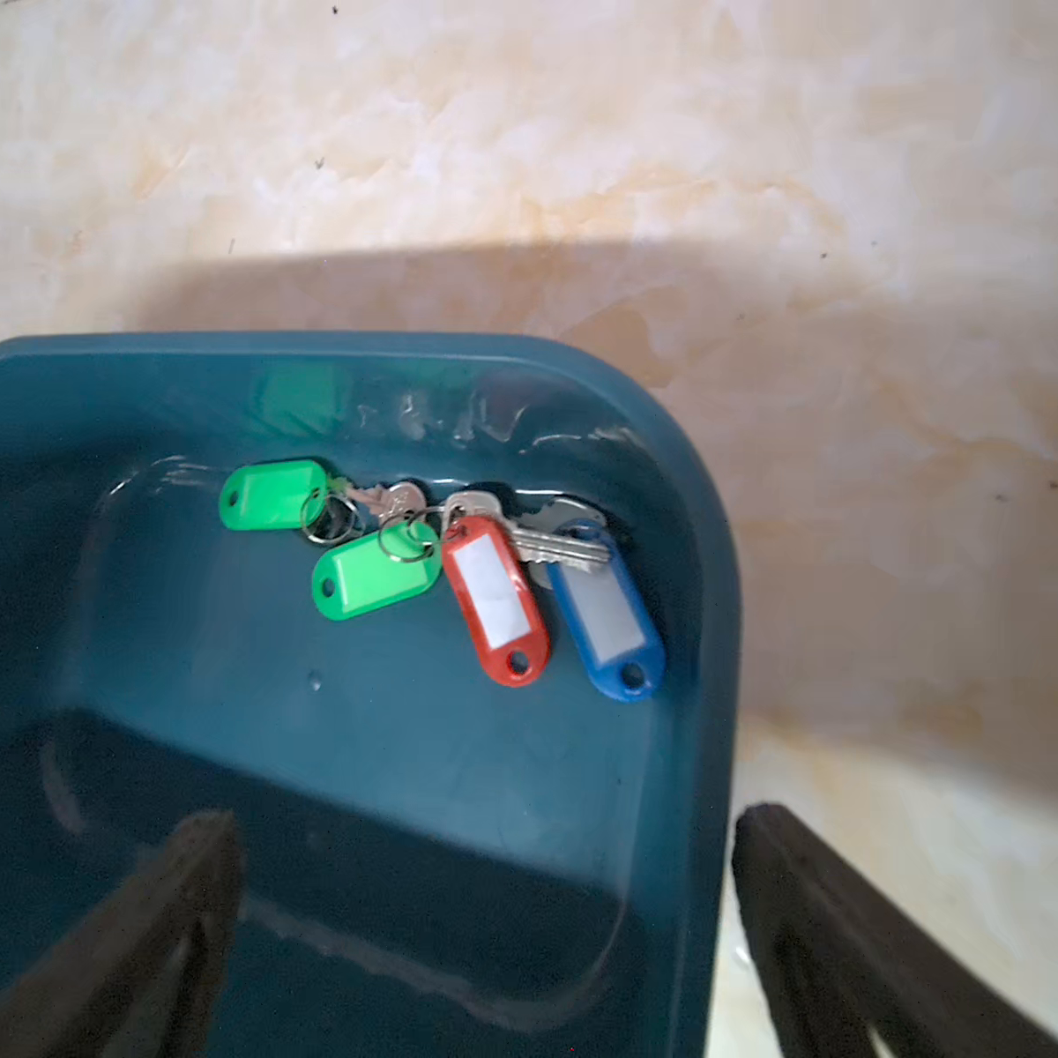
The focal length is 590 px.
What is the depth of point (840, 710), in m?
0.15
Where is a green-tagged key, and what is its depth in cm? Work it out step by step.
Pixel: (361, 582)
Endpoints: (364, 536), (388, 604)
Size in pixels = √((388 - 364)² + (604 - 536)²) = 72 px
Actual size ≈ 2.1 cm
Distance = focal length × actual size / size in pixels = 590 × 2.1 / 72 = 17.2 cm
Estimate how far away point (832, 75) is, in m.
0.17
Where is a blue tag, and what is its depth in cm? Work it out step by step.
Pixel: (601, 604)
Endpoints: (568, 628), (640, 595)
Size in pixels = √((640 - 568)² + (628 - 595)²) = 79 px
Actual size ≈ 2.1 cm
Distance = focal length × actual size / size in pixels = 590 × 2.1 / 79 = 15.7 cm
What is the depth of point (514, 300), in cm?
19.4
